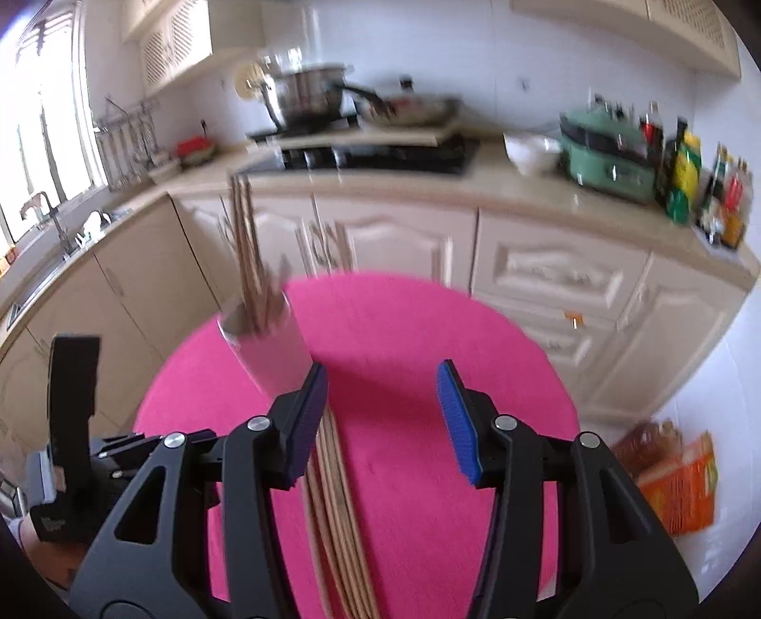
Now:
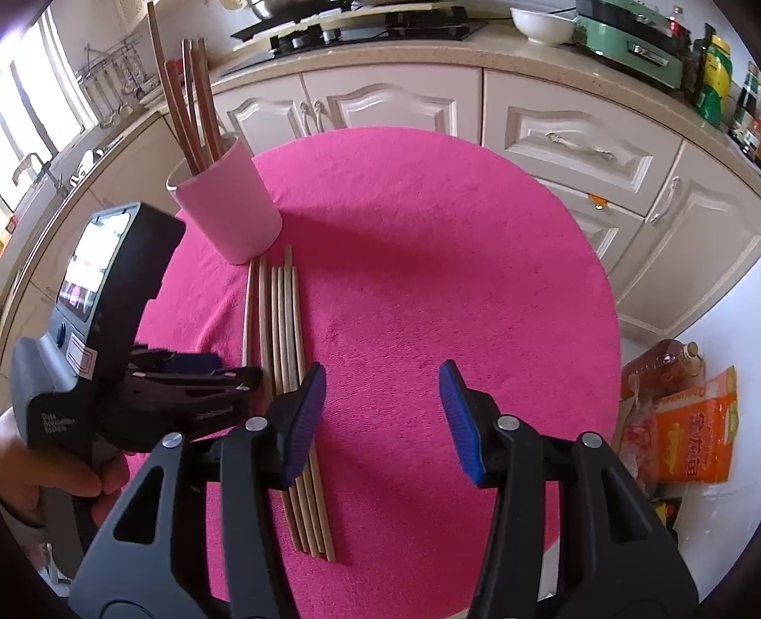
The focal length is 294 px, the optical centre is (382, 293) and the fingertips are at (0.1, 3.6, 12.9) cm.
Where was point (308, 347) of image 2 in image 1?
[350, 474]
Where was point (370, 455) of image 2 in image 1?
[405, 551]
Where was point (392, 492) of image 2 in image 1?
[422, 574]
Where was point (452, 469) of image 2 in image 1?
[465, 553]
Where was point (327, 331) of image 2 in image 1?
[365, 462]
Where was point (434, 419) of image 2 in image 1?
[449, 520]
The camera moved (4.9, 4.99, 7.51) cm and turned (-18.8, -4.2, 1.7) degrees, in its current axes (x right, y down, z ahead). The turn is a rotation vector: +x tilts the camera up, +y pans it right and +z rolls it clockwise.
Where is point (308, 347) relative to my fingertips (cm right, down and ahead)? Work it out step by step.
Same point in image 1: (350, 474)
Lens distortion: noticeable, but triangulation still works here
With the camera's turn undone = (350, 474) rotated by (18.8, 4.2, -1.7) degrees = (378, 360)
Shift in x = 378 - 308 = 70 px
Pixels from centre = 378 - 382 = -4 px
Depth = (focal length * move right - pixels from centre * move ahead) / shift = (294 * 4.9 - (-4) * 7.51) / 70 = (1440.6 - (-30.04)) / 70 = 1470.64 / 70 = 21.0 cm
Right of the camera ~ -5.5 cm
Down from the camera ~ 4.0 cm
Offset = (right, down, depth) - fingertips = (-5.5, 4.0, 21.0) - (0.1, 3.6, 12.9) = (-5.6, 0.4, 8.1) cm
Would the fingertips close on that exact spot? no
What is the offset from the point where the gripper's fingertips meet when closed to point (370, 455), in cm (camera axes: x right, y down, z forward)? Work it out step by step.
Same point in image 1: (405, 551)
Lens distortion: too large to triangulate
Depth ~ 16.6 cm
Right of the camera ~ -0.8 cm
Down from the camera ~ 10.3 cm
Offset = (right, down, depth) - fingertips = (-0.8, 10.3, 16.6) - (0.1, 3.6, 12.9) = (-0.9, 6.7, 3.7) cm
Would the fingertips close on that exact spot? no
